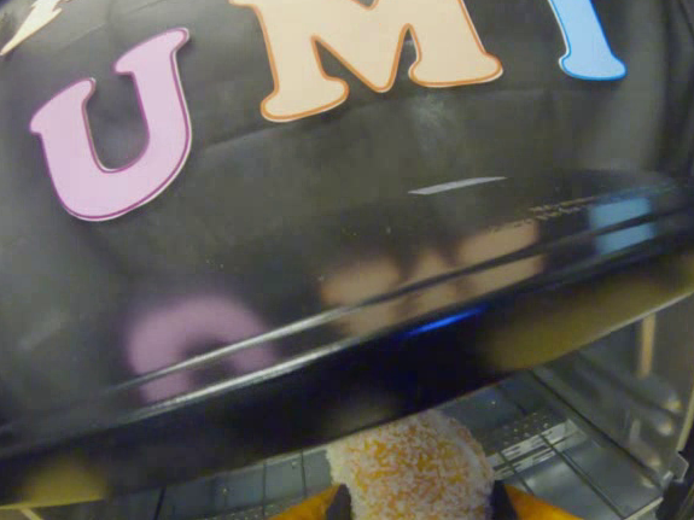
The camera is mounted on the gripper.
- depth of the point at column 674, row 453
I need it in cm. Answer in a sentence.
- Seen from the camera, the point at column 674, row 453 lies at a depth of 9.3 centimeters.
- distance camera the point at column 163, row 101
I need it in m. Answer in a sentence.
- The camera is separated from the point at column 163, row 101 by 0.462 meters.
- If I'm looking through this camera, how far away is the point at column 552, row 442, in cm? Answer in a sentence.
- Measured from the camera, the point at column 552, row 442 is 16.2 centimeters away.
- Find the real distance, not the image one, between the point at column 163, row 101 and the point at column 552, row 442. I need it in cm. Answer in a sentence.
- The distance from the point at column 163, row 101 to the point at column 552, row 442 is 59.8 centimeters.
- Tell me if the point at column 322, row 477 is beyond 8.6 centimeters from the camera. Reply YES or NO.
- YES
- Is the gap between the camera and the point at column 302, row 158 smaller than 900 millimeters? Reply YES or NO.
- YES
